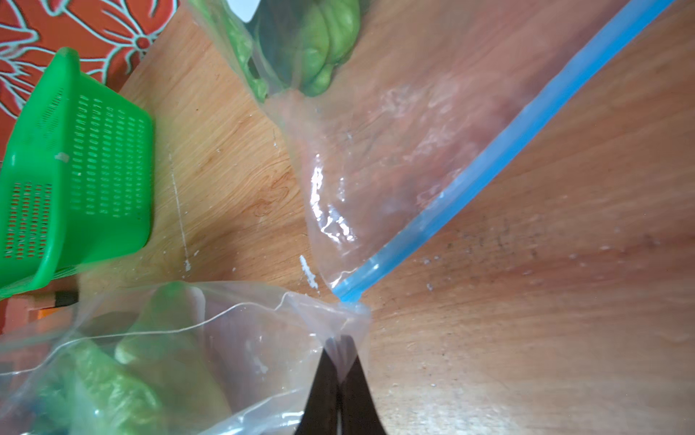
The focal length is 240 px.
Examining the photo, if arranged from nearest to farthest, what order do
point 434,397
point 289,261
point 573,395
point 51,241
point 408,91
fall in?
point 573,395, point 434,397, point 408,91, point 289,261, point 51,241

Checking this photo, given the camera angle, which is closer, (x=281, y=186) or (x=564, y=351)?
(x=564, y=351)

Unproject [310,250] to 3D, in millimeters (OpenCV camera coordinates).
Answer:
(-24, 29, 196)

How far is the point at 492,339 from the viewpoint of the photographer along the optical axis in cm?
12.8

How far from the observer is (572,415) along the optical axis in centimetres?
11.0

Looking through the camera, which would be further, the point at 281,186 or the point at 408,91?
the point at 281,186

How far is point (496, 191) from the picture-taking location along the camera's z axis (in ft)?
0.444

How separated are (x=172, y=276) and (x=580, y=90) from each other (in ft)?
1.285

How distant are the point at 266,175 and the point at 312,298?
0.115m

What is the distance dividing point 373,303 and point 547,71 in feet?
0.522

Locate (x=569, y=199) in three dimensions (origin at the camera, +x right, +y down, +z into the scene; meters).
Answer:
(0.113, -0.006, 0.119)

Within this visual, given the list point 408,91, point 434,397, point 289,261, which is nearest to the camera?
point 434,397

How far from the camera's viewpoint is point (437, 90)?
15.8cm

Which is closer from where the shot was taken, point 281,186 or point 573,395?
point 573,395

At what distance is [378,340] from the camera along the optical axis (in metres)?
0.159

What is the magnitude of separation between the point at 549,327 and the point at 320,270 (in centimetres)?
13.7

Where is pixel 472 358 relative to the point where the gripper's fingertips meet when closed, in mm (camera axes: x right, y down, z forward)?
(72, 23, 37)

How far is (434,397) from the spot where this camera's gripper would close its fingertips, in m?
0.085

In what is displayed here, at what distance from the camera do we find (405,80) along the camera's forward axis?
0.556 ft

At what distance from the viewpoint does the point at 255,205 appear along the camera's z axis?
0.235 meters

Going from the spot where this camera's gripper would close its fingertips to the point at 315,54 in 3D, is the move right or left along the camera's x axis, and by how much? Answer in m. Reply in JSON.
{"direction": "left", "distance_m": 0.020}

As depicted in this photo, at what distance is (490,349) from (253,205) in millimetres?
209

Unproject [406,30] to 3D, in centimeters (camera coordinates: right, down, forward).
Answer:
(4.8, -12.0, 17.3)

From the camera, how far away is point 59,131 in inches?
9.94

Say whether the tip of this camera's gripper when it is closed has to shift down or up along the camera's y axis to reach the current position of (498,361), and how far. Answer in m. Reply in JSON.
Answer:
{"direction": "down", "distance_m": 0.022}

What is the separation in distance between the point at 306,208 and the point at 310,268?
1.78 inches

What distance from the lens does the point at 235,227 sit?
246 mm
